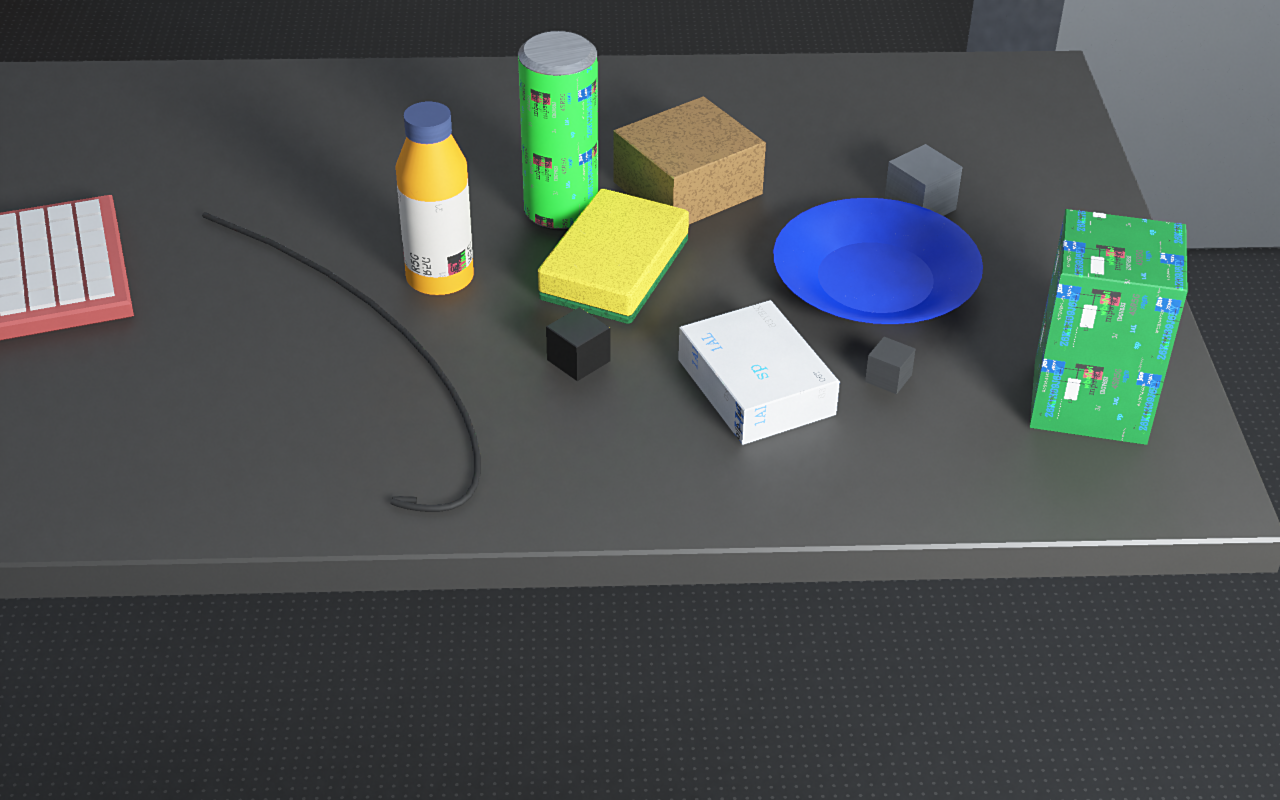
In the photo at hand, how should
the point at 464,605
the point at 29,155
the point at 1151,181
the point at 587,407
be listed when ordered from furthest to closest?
1. the point at 1151,181
2. the point at 464,605
3. the point at 29,155
4. the point at 587,407

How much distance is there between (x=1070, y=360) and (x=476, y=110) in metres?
0.53

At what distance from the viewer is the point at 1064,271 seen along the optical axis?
1.07m

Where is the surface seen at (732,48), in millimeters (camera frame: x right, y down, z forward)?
(136, -518, 2704)

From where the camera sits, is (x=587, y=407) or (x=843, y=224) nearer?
(x=587, y=407)

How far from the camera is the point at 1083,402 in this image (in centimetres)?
112.7

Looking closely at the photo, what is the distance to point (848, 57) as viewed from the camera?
4.862 ft

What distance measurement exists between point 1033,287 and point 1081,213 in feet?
0.49

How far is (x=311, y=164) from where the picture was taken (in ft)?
4.46

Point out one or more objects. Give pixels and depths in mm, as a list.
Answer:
- bottle (434, 203): 1195 mm
- cube (578, 344): 1162 mm

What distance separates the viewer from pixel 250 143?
138.0cm

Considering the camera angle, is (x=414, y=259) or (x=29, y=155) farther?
(x=29, y=155)

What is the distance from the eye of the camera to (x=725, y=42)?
271.7cm

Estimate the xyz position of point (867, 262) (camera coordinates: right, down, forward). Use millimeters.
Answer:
(157, -95, 1270)

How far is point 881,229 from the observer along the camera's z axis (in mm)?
1291

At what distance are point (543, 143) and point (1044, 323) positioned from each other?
1.172 feet

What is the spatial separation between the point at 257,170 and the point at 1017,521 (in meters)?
0.62

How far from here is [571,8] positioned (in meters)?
2.79
